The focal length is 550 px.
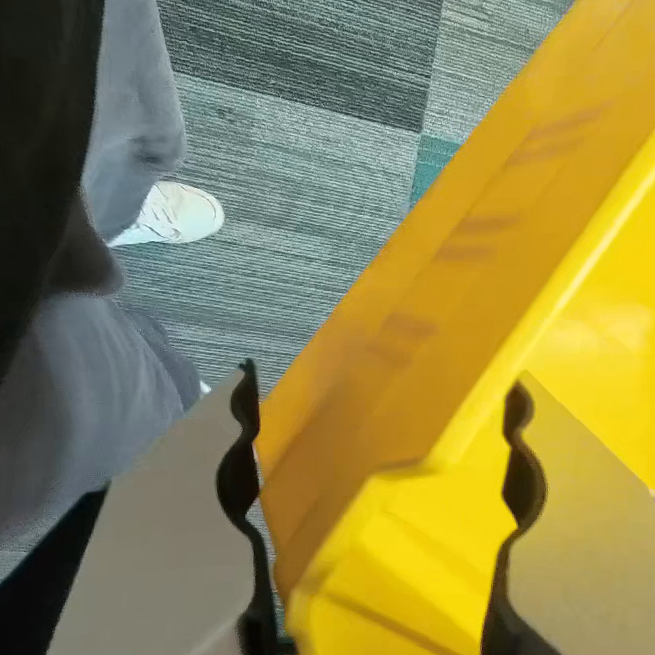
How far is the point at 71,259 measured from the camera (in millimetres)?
252

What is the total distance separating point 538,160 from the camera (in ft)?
0.367

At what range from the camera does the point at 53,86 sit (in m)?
0.153

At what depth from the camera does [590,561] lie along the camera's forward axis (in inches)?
2.76

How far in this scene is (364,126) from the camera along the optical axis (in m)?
1.133

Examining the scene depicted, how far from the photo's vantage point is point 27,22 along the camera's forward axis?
140 millimetres

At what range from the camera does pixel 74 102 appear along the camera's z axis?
206 millimetres

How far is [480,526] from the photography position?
0.599 ft
